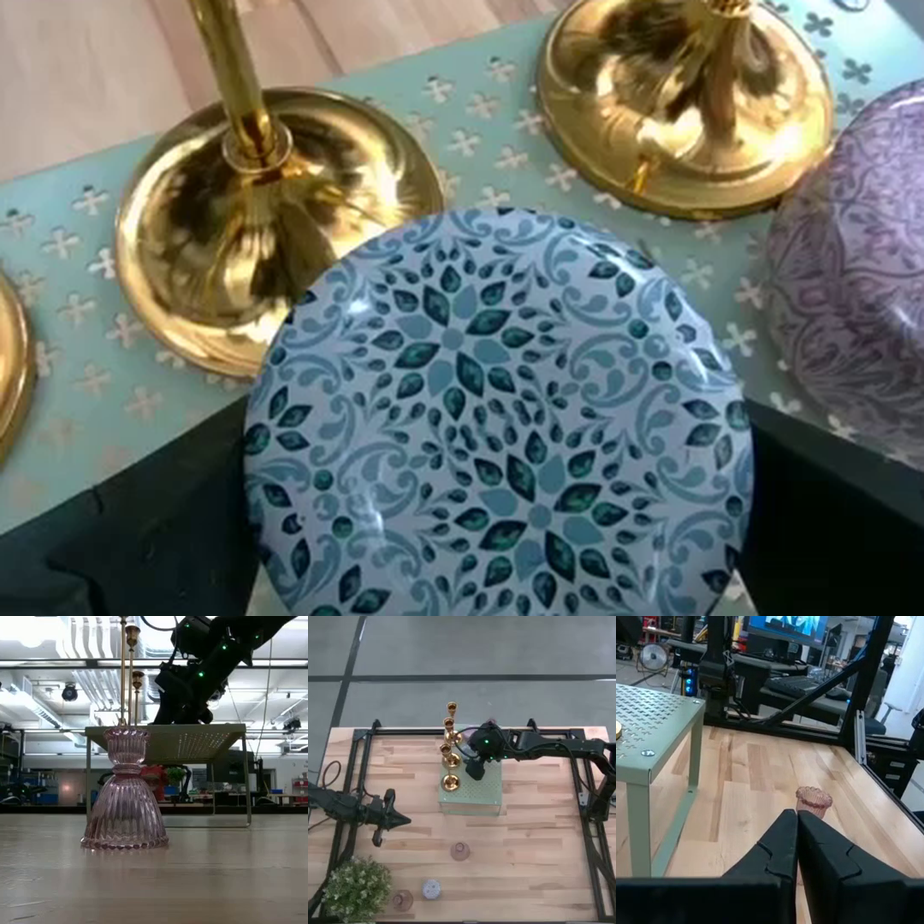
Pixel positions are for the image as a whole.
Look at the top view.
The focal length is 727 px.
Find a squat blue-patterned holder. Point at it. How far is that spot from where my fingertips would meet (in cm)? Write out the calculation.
Where the fingertips would meet: at (507, 434), depth ~ 10.9 cm
Squat blue-patterned holder: at (501, 457), depth ~ 8.3 cm
Forward = object depth - fingertip depth = 8.3 - 10.9 = -2.6 cm
Right of the fingertips ~ -0.3 cm
Down from the fingertips ~ -0.2 cm
Total distance = sqrt(forward**2 + right**2 + down**2) = sqrt((-2.6)**2 + (-0.3)**2 + (-0.2)**2) = 2.6 cm
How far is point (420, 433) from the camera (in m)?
0.084
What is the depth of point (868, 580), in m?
0.072
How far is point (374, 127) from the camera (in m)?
0.151
